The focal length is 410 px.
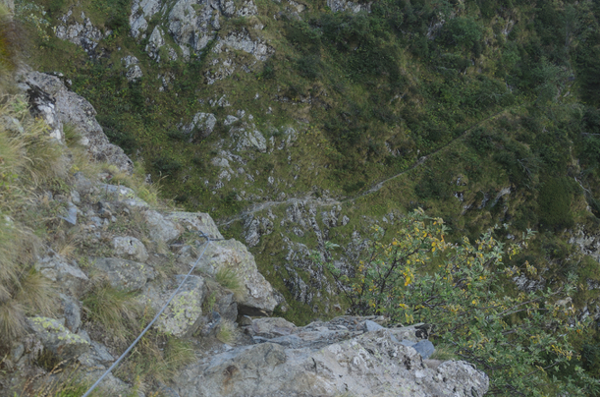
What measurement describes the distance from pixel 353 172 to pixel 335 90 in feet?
20.2

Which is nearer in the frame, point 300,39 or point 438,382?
point 438,382

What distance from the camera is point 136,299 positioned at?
16.6 ft

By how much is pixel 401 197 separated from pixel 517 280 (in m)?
13.2

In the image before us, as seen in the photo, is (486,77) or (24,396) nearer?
(24,396)

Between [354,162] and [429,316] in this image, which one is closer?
[429,316]

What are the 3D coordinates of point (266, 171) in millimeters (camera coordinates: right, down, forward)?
(-2202, -1695, 25772)

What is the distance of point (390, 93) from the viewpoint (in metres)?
33.3

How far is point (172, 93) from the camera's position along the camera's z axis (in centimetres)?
2516

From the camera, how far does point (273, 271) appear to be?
75.4 ft

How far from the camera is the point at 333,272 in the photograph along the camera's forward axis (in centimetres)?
866

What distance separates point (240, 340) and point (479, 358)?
412 cm

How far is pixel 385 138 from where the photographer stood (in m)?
32.2

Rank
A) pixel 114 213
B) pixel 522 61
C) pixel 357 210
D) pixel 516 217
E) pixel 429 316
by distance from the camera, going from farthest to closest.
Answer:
pixel 522 61 → pixel 516 217 → pixel 357 210 → pixel 429 316 → pixel 114 213

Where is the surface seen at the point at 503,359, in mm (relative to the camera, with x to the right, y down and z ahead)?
(3262, 2619, 7027)

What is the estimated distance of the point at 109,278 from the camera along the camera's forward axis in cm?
492

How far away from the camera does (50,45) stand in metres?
22.9

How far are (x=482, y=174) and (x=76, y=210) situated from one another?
3453cm

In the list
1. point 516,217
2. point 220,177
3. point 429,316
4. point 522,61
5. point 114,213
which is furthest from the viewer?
point 522,61

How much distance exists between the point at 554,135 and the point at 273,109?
93.6ft

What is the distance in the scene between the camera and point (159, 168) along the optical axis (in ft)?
74.2

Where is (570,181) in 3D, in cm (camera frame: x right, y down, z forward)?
(2434, -153, 4034)

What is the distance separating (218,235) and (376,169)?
79.6 feet
